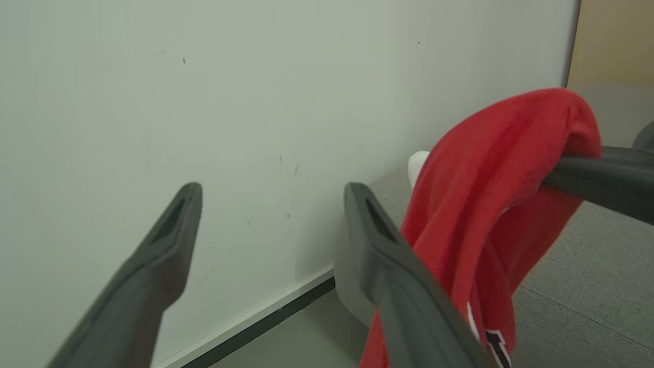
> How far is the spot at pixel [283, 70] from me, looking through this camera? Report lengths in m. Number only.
0.652
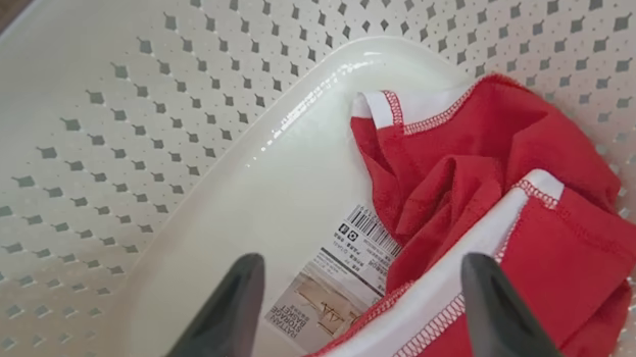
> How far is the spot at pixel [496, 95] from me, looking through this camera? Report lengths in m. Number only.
0.242
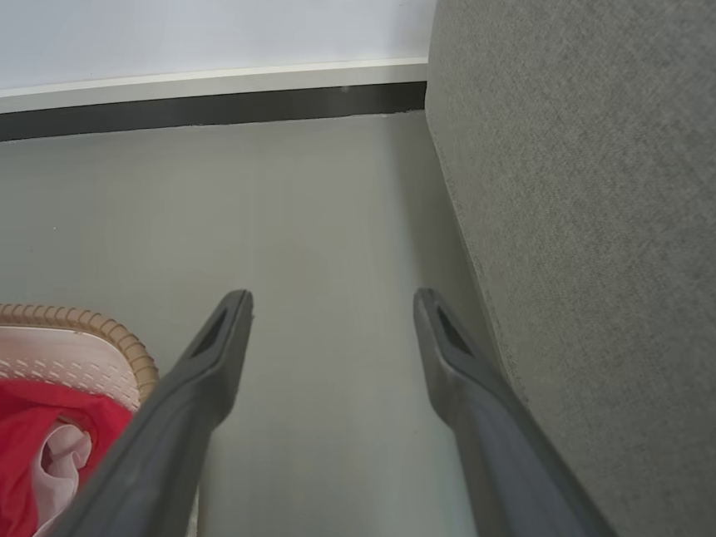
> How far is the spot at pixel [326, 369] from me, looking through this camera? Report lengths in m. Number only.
0.350
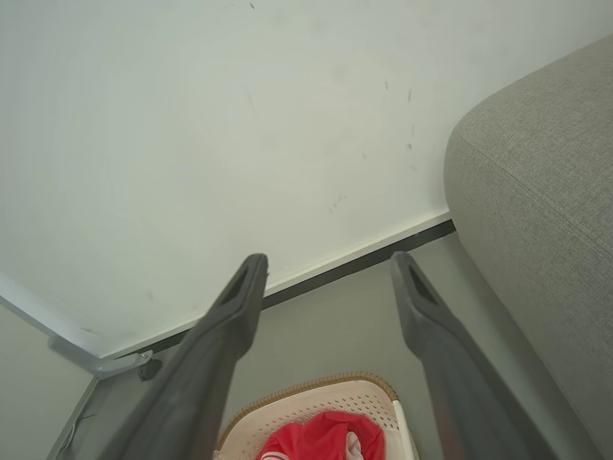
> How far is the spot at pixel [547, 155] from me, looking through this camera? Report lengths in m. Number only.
0.283
